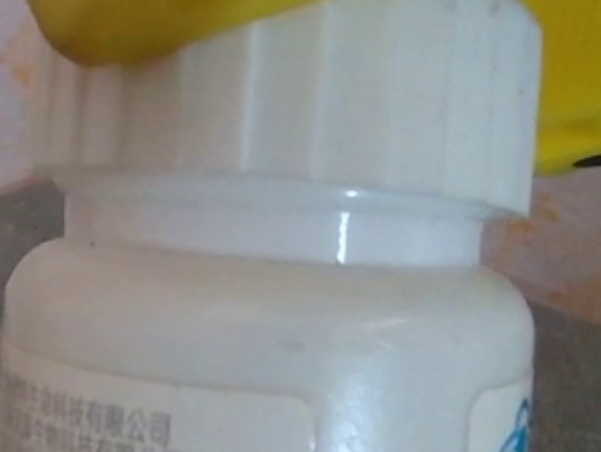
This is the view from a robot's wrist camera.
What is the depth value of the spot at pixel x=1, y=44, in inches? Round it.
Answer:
23in
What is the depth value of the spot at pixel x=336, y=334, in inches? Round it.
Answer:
2in
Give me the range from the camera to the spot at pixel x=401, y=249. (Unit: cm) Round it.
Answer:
6cm
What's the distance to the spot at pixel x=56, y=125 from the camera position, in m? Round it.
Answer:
0.06m
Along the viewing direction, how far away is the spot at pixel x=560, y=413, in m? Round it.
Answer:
0.45m
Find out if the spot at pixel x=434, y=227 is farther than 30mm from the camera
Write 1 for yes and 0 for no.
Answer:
1
